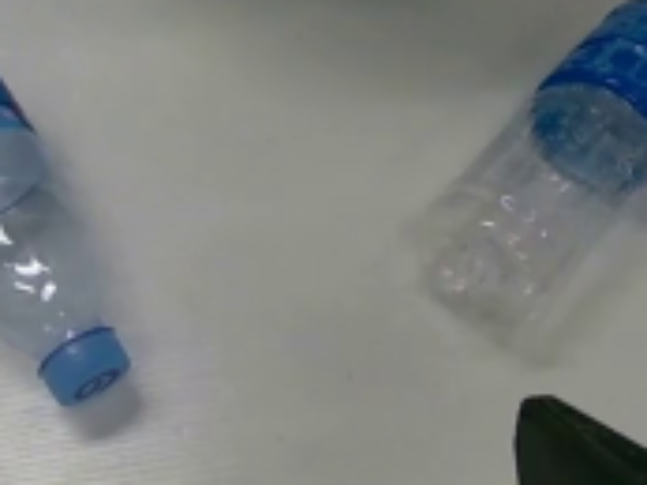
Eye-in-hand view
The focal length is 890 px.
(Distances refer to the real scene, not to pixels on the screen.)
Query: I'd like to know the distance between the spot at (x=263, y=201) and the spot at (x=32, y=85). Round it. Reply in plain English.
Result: The actual distance between the spot at (x=263, y=201) and the spot at (x=32, y=85) is close to 0.13m.
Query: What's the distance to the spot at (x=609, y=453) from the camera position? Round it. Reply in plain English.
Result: The camera depth at the spot at (x=609, y=453) is 0.11m.
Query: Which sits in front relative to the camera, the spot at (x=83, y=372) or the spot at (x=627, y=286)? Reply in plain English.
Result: Comparing how far the spot at (x=83, y=372) and the spot at (x=627, y=286) are from the camera, the nearer is the spot at (x=83, y=372).
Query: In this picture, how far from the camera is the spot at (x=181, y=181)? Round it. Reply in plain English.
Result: The distance from the camera to the spot at (x=181, y=181) is 0.40m.
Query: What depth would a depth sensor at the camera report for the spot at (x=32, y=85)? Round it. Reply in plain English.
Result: The spot at (x=32, y=85) appears at a camera distance of 0.42m.
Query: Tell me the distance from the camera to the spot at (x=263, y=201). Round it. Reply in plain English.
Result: From where the picture was taken, the spot at (x=263, y=201) is about 0.40m away.
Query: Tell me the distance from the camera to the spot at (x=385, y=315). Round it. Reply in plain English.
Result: The distance between the lens and the spot at (x=385, y=315) is 0.38m.
